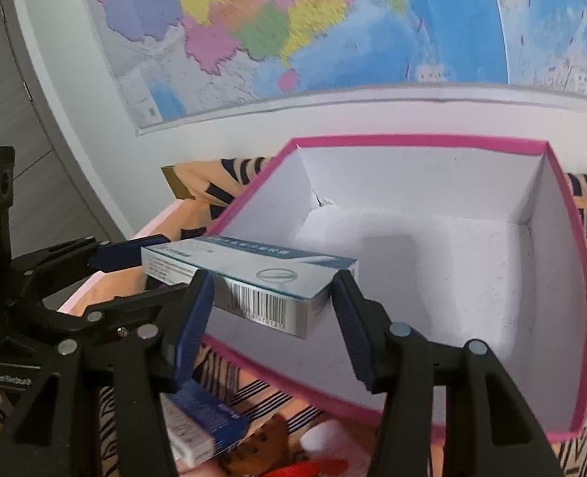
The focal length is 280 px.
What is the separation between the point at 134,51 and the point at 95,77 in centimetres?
29.2

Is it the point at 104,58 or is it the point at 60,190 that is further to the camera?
the point at 60,190

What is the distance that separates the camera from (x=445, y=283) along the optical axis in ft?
0.783

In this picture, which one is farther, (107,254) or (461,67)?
(461,67)

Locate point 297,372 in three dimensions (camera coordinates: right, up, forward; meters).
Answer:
(0.006, -0.118, 0.230)

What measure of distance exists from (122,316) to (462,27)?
344mm

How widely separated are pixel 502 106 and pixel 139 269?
0.547 m

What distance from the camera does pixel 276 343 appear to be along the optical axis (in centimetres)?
25.8

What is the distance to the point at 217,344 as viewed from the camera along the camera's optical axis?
0.163 metres

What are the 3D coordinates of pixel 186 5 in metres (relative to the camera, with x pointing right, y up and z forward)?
(-0.158, 0.353, 0.297)

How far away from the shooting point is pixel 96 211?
117.6cm

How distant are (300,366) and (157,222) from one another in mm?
415

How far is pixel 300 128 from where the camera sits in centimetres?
37.7

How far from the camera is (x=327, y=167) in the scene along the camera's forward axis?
1.074 ft

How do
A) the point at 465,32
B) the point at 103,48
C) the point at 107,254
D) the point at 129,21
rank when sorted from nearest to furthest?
the point at 107,254 → the point at 465,32 → the point at 129,21 → the point at 103,48

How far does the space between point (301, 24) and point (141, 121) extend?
20.22 inches

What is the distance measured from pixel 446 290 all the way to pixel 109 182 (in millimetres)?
1330

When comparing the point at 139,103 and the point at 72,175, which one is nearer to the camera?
the point at 139,103

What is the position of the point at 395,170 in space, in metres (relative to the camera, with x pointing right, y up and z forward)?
(0.111, 0.070, 0.284)

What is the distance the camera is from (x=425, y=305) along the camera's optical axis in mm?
232

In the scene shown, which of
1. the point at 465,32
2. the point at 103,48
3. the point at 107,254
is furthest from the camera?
the point at 103,48

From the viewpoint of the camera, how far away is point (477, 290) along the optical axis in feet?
0.718

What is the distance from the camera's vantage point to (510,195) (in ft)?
0.741
